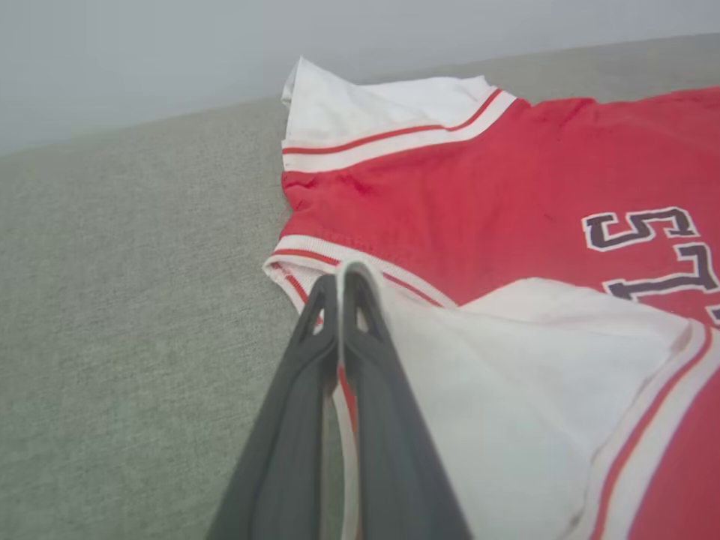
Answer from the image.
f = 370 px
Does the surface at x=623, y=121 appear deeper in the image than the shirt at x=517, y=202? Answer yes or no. yes
